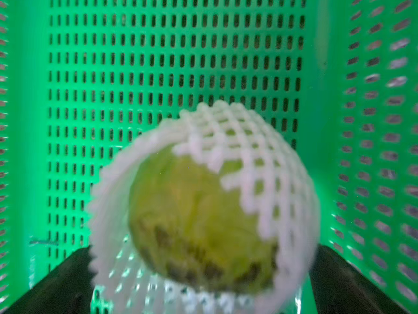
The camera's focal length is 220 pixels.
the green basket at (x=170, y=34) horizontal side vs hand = left
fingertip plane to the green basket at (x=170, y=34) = 0.088 meters
